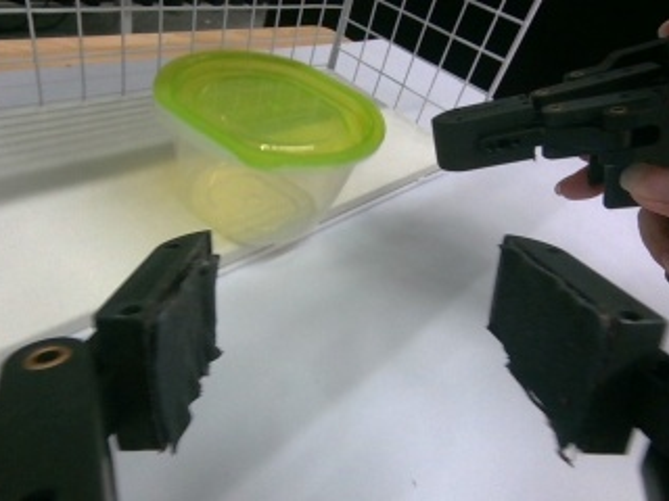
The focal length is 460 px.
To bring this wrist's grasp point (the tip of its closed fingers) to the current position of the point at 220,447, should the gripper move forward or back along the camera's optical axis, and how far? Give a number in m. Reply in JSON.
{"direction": "forward", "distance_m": 0.051}

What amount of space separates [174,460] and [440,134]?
16.4 centimetres

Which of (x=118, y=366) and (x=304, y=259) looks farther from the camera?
(x=304, y=259)

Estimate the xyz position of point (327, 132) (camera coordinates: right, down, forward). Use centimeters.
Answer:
(-0.4, -5.8, 22.3)

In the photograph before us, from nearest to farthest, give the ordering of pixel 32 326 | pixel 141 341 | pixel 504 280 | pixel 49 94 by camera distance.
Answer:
pixel 141 341
pixel 504 280
pixel 32 326
pixel 49 94

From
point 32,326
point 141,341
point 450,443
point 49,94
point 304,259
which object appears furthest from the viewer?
point 49,94

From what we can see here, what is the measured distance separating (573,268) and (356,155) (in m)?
0.123

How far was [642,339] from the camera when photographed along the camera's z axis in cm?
7.1

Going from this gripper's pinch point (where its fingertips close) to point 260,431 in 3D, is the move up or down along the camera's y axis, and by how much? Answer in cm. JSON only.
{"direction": "down", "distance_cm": 6.3}

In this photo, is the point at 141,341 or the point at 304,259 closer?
the point at 141,341

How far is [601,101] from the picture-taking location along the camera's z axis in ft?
0.579

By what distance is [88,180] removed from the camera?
22.6cm

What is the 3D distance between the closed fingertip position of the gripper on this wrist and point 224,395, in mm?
97

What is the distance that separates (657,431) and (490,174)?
34.7 centimetres

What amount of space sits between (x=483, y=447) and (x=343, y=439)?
6.3 cm

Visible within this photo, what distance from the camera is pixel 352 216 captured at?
0.293 metres

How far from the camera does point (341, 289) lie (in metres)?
0.244

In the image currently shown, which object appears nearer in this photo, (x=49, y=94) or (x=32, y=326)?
(x=32, y=326)

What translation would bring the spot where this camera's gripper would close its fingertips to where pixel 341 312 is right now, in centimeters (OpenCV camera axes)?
(-0.1, 2.4, 11.7)

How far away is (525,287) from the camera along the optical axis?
9.2 cm

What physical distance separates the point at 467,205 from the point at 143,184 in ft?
0.746

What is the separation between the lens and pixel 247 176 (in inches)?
7.58

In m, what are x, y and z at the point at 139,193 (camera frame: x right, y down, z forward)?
(-0.101, -0.030, 0.230)

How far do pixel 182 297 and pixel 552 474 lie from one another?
19.0 centimetres

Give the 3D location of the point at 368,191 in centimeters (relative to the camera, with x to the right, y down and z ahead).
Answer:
(2.2, -3.8, 29.4)

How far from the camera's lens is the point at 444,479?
0.182 meters

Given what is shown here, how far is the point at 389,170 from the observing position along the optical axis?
0.320m
